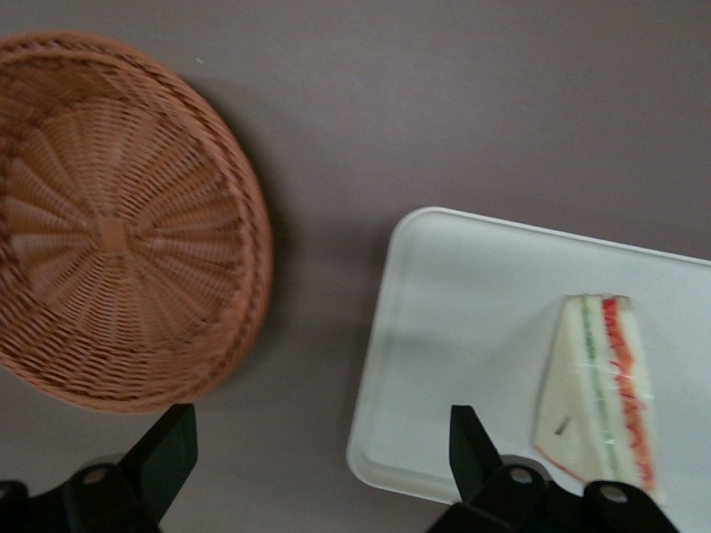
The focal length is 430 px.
Q1. Where does the basket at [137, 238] sit laterally compared with the fingertips? (in millimetres) Number only. Positive means right.
A1. -174

Q2. Compute the distance along the gripper's forward axis from the finger tips to the basket. (in millimetres) Number only.
A2. 211

Q3. In the camera on the hand, the basket is how much up or down from the gripper center line? (in millimetres) Number only. Use signs: + is down.
A3. -47

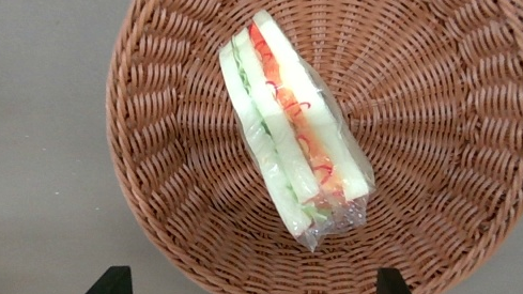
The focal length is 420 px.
Q4. Where does the basket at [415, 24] sit laterally compared with the fingertips? (in millimetres) Number only. Use signs: + is right.
A4. +103

Q5. Compute the distance along the gripper's forward axis from the finger tips to the basket. (in millimetres) Number only.
A5. 150

Q6. In the camera on the hand, the basket is how much up or down from the gripper center line? (in millimetres) Number only. Positive means down.
A6. -112

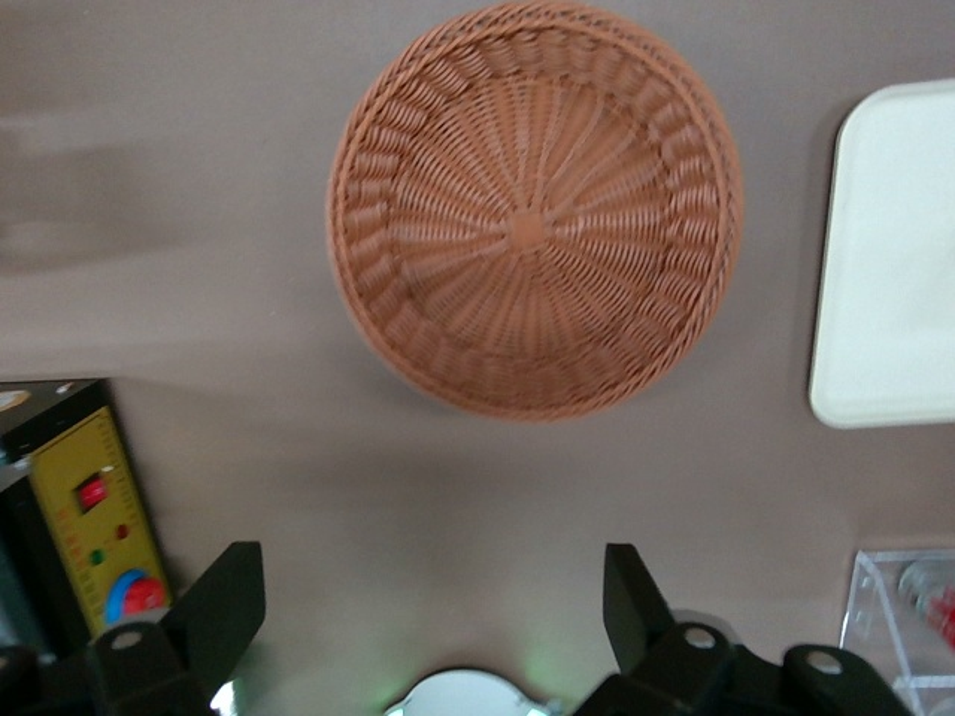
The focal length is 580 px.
Q7. Where does the basket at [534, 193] sit laterally compared with the fingertips? (in millimetres) Number only. Count right as positive.
A7. +54

Q8. Compute the distance along the gripper's forward axis from the finger tips to the basket. (in millimetres) Number only.
A8. 301

Q9. In the camera on the hand, the basket is how much up or down from the gripper center line? (in millimetres) Number only. Use signs: + is down.
A9. -135

